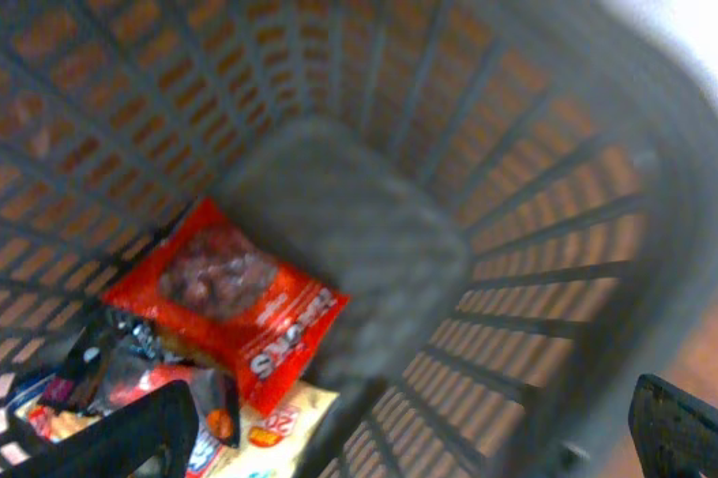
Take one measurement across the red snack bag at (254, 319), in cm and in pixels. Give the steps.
Physical size ~ 14.5 cm
Edges: (156, 248), (309, 359)
Size in pixels = sqrt((309 - 156)**2 + (359 - 248)**2) = 189 px
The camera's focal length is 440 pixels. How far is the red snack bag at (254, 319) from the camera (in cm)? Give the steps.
Depth = focal length * physical size / size in pixels = 440 * 14.5 / 189 = 33.8 cm
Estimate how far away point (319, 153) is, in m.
0.403
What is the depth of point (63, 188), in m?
0.255
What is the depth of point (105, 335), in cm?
32.0
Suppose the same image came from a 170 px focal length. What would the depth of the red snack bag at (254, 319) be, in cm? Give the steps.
Depth = focal length * physical size / size in pixels = 170 * 14.5 / 189 = 13.0 cm
